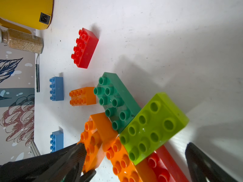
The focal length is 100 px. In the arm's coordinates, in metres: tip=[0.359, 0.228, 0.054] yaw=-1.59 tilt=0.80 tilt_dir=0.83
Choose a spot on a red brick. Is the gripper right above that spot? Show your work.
Red brick: at (162, 173)
Where the gripper would land: (135, 148)
Error right in the image ≈ 0.018 m
Error up in the image ≈ -0.024 m
Image right, in the arm's axes = (cos(yaw), sin(yaw)) = (cos(-1.59), sin(-1.59)) = (-0.019, -1.000)
Image up, in the arm's axes = (-sin(yaw), cos(yaw)) = (1.000, -0.019)
Move = error right × image right + error up × image up = 0.018 × (-0.019, -1.000) + (-0.024) × (1.000, -0.019) = (-0.024, -0.018) m
New position = tip + move = (0.359, 0.228) + (-0.024, -0.018) = (0.335, 0.210) m
Length of the move = √((-0.024)² + (-0.018)²) = 0.030 m
Lined up (within 0.02 m)? 0.030 ≥ 0.02, so no
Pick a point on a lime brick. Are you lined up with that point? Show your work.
Lime brick: at (153, 127)
Where the gripper would land: (135, 148)
Error right in the image ≈ 0.018 m
Error up in the image ≈ 0.020 m
Image right, in the arm's axes = (cos(yaw), sin(yaw)) = (cos(-1.59), sin(-1.59)) = (-0.019, -1.000)
Image up, in the arm's axes = (-sin(yaw), cos(yaw)) = (1.000, -0.019)
Move = error right × image right + error up × image up = 0.018 × (-0.019, -1.000) + 0.020 × (1.000, -0.019) = (0.020, -0.018) m
New position = tip + move = (0.359, 0.228) + (0.020, -0.018) = (0.379, 0.210) m
Length of the move = √(0.020² + (-0.018)²) = 0.027 m
Lined up (within 0.02 m)? 0.027 ≥ 0.02, so no
